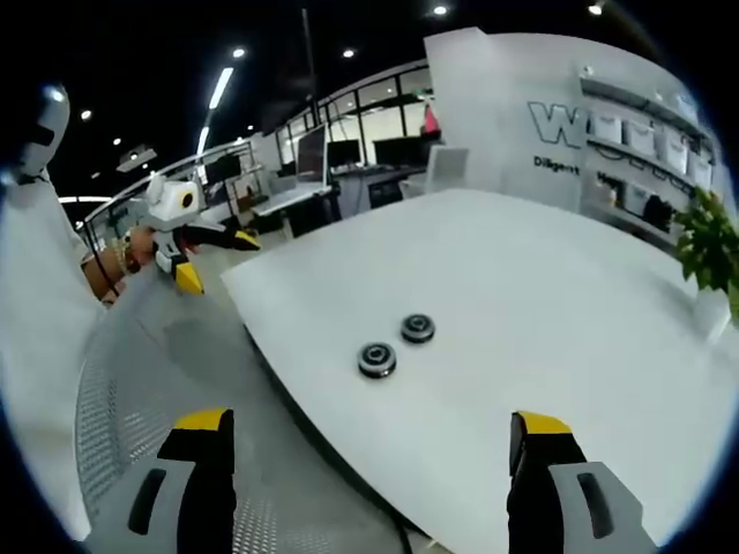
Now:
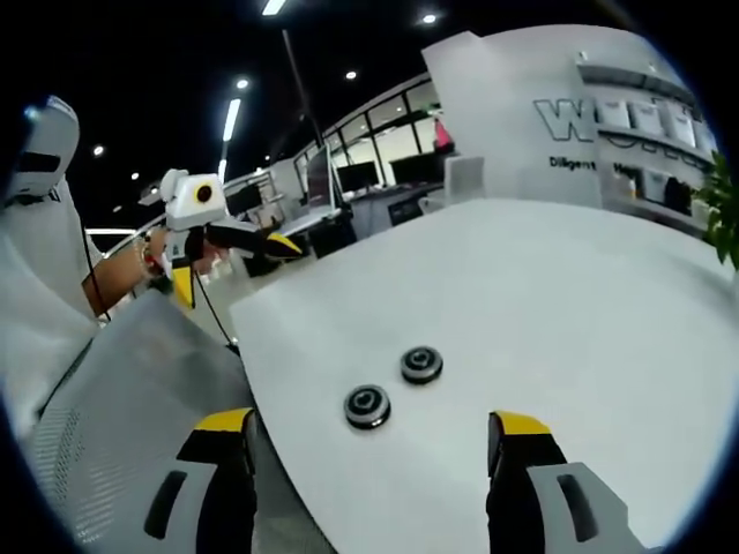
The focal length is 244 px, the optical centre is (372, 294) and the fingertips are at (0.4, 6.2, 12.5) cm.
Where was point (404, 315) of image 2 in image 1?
[398, 288]
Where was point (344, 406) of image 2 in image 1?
[357, 359]
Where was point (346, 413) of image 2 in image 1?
[360, 364]
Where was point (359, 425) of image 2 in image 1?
[371, 374]
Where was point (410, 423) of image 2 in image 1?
[413, 373]
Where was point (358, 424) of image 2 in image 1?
[370, 373]
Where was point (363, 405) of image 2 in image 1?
[375, 358]
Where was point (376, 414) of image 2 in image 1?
[385, 365]
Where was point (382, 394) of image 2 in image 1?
[390, 350]
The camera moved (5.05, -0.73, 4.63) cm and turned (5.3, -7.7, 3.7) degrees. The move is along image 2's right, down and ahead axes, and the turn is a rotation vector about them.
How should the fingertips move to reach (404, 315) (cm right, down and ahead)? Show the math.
Match in image 1: (398, 288)
Lens distortion: small
Corrected for the turn = (398, 288) rotated by (-5.3, 7.7, -3.7) degrees = (432, 308)
Disparity in x = 432 - 404 = 28 px
Pixels from centre = 432 - 372 = 60 px
Depth = (focal length · move right - pixels from centre · move ahead) / disparity = (244 · 5.05 - 60 · 4.63) / 28 = (1232.2 - 277.8) / 28 = 954.4 / 28 = 34.1 cm
Right of the camera = (x - centre x) · depth / focal length = (404 - 372) · 34.1 / 244 = 4.5 cm
Down from the camera = (y - centre y) · depth / focal length = (315 - 294) · 34.1 / 244 = 2.9 cm
Offset = (right, down, depth) - fingertips = (4.5, 2.9, 34.1) - (0.4, 6.2, 12.5) = (4.1, -3.3, 21.6) cm
Between the fingers? no
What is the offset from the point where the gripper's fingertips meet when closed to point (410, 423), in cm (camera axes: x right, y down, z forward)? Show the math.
Match in image 1: (413, 373)
Lens distortion: large, but it mostly cancels out here
Corrected for the turn = (413, 373) rotated by (-5.3, 7.7, -3.7) degrees = (456, 398)
Disparity in x = 456 - 410 = 46 px
Pixels from centre = 456 - 372 = 84 px
Depth = (focal length · move right - pixels from centre · move ahead) / disparity = (244 · 5.05 - 84 · 4.63) / 46 = (1232.2 - 388.92) / 46 = 843.28 / 46 = 18.3 cm
Right of the camera ≈ 3.2 cm
Down from the camera ≈ 10.8 cm
Offset = (right, down, depth) - fingertips = (3.2, 10.8, 18.3) - (0.4, 6.2, 12.5) = (2.8, 4.6, 5.8) cm
Between the fingers? no
